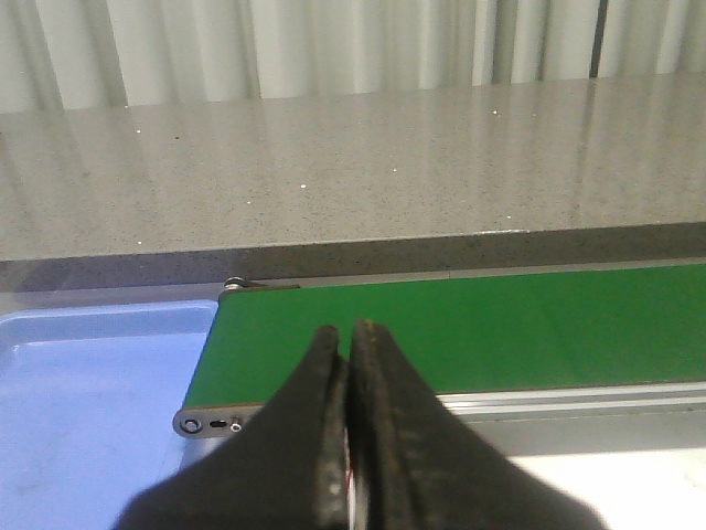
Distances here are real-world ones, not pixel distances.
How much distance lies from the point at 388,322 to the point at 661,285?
0.809ft

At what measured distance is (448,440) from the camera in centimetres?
7.1

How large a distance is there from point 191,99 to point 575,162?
0.777 metres

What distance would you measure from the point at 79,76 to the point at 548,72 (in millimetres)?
955

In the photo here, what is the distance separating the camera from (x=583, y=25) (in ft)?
3.496

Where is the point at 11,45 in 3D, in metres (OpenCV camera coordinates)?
(-0.679, -0.386, 1.079)

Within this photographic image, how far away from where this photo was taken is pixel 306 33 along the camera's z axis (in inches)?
42.36

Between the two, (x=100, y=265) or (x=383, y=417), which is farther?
(x=100, y=265)

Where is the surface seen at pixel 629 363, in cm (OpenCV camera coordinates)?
(20.6, 9.2, 40.8)

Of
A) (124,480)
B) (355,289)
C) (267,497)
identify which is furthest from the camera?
(355,289)

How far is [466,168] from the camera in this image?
0.708 m

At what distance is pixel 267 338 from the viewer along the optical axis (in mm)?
461

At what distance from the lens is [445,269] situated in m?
0.568

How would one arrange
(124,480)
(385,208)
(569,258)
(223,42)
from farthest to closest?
(223,42)
(385,208)
(569,258)
(124,480)

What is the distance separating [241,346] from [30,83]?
3.167 feet

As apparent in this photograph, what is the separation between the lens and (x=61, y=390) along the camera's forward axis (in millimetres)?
519

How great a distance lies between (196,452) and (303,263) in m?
0.214

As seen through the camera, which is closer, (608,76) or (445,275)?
(445,275)

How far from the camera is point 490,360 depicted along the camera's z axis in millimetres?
420

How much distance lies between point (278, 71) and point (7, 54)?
1.774 ft

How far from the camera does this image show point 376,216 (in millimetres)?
596

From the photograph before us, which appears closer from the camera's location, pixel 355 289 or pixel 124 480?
pixel 124 480

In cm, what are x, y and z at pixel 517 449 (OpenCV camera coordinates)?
(13.0, 16.6, 43.2)
